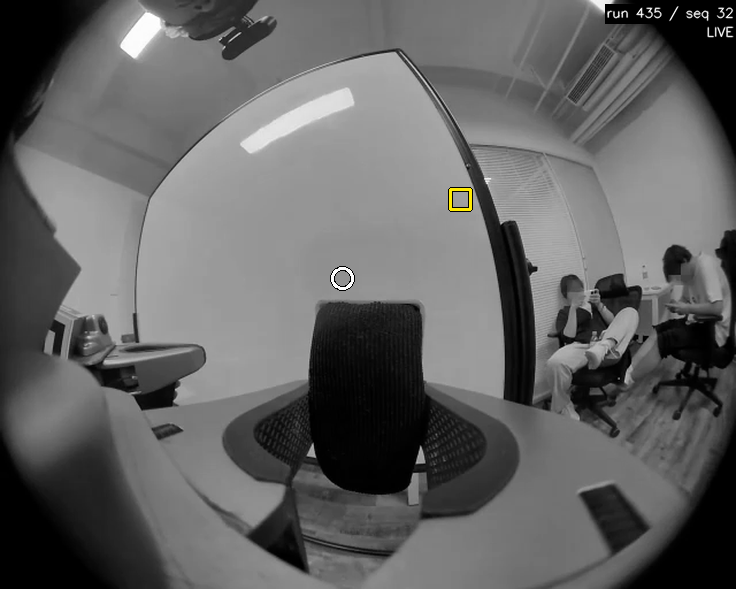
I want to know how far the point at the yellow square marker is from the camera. 186mm
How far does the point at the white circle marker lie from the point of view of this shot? 209mm
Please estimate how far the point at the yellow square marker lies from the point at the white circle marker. 178mm
